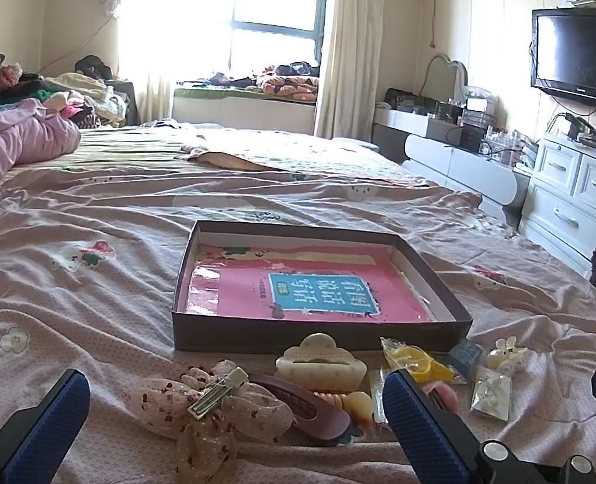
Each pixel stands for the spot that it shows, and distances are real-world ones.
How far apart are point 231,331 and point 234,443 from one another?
114 millimetres

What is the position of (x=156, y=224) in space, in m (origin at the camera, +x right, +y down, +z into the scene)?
(-0.220, -0.030, 0.535)

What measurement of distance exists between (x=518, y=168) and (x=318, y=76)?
1964 mm

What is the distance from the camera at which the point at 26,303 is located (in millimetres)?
287

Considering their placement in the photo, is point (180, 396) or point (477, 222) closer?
point (180, 396)

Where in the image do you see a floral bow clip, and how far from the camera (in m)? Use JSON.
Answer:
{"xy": [211, 408], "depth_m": 0.198}

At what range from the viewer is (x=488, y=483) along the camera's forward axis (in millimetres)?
54

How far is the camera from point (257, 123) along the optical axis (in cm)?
293.6

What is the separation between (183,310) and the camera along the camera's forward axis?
0.329m

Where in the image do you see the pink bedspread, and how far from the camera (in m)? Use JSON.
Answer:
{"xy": [0, 283], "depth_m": 0.313}

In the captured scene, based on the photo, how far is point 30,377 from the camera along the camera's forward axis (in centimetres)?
20.9

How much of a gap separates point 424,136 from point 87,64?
8.429 feet

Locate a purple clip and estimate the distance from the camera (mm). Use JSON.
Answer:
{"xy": [305, 415], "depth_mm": 226}

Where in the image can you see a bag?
[416,365]

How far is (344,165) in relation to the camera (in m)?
1.205

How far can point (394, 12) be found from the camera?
8.885 feet

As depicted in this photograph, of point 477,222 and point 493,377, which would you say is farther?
point 477,222

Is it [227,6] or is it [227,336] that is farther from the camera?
[227,6]

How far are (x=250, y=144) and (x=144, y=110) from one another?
1.702m

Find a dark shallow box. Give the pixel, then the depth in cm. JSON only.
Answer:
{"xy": [188, 339], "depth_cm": 29.0}

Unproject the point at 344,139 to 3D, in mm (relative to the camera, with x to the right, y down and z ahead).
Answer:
(381, -803, 2748)

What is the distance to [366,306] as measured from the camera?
409 mm
